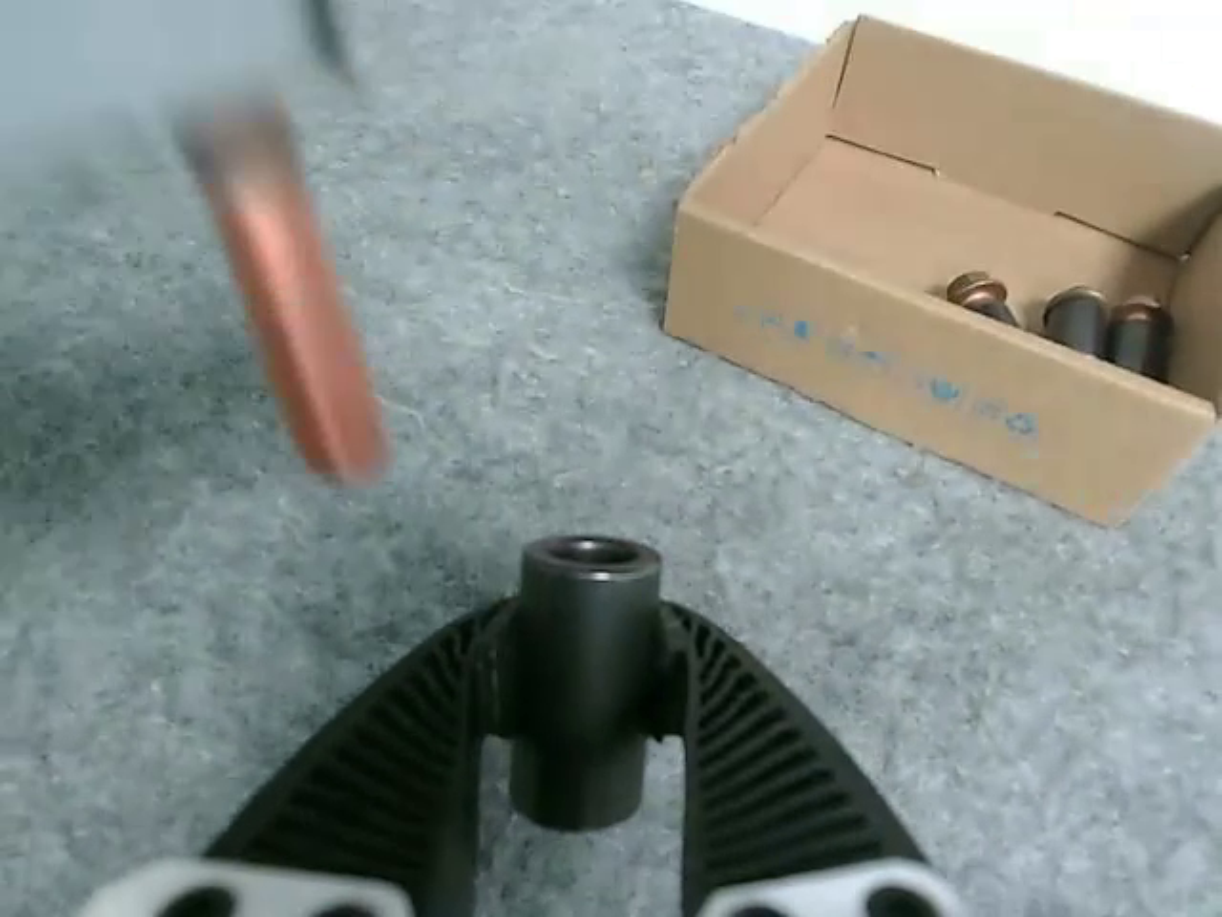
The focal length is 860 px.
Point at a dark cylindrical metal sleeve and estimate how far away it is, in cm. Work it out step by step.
Location: (587, 625)
Opposite edges: (568, 830), (594, 537)
Apparent span = sqrt((594 - 568)^2 + (830 - 537)^2) = 294 px
Actual span ≈ 4.0 cm
Distance from the camera = focal length * actual span / apparent span = 860 * 4.0 / 294 = 11.7 cm
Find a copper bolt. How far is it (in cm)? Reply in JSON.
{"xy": [273, 201], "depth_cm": 7.4}
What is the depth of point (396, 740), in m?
0.093
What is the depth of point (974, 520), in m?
0.248
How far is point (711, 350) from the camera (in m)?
0.283
